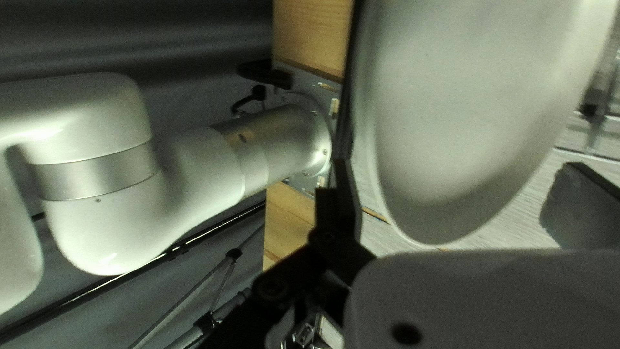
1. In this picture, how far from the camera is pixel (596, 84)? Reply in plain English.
The depth of pixel (596, 84) is 287 mm.
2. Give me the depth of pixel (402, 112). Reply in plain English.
The distance from the camera to pixel (402, 112) is 201 mm.
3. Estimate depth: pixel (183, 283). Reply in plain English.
From where the picture was taken, pixel (183, 283) is about 1031 mm away.
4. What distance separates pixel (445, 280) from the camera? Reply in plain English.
Pixel (445, 280) appears at a camera distance of 74 mm.
